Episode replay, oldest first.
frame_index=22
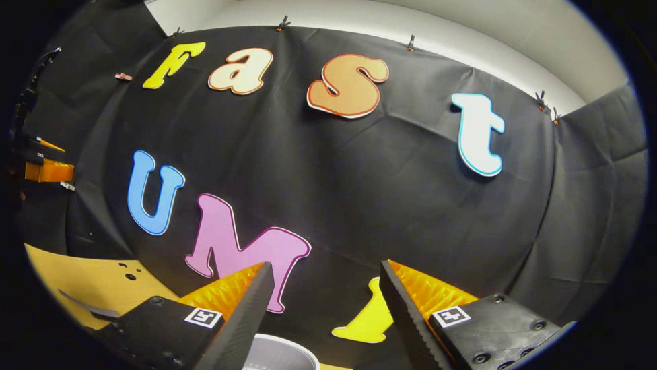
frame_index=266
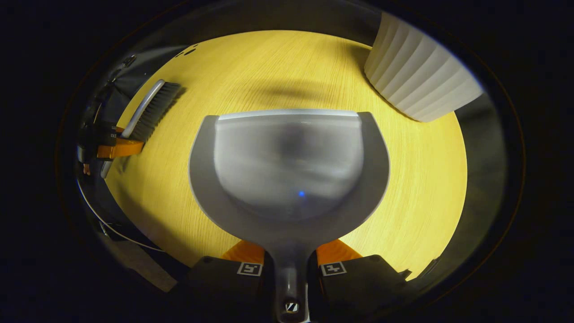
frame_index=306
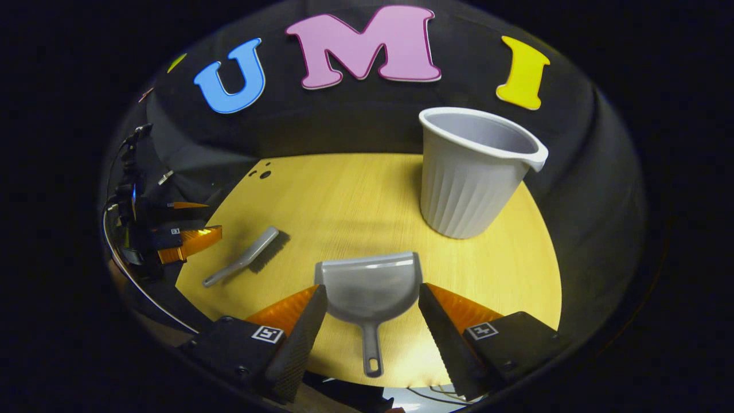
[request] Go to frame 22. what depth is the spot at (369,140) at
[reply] 17.0 in
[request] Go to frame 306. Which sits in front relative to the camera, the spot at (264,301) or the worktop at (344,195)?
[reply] the spot at (264,301)
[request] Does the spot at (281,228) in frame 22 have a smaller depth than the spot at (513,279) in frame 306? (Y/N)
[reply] N
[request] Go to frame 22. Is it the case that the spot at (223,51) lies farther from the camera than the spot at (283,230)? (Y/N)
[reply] Y
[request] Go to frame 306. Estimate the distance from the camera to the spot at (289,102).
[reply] 16.0 in
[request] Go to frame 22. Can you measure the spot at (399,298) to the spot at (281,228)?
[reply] 14.8 in
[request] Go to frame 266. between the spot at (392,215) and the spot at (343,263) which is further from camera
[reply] the spot at (392,215)
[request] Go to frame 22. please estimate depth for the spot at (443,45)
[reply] 18.6 in
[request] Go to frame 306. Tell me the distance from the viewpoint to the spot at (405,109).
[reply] 16.4 in
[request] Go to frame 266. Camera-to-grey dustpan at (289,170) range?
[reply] 5.8 in
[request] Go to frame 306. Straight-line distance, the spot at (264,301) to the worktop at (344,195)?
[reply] 14.7 in
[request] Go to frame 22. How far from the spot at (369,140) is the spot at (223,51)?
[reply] 23.6 in
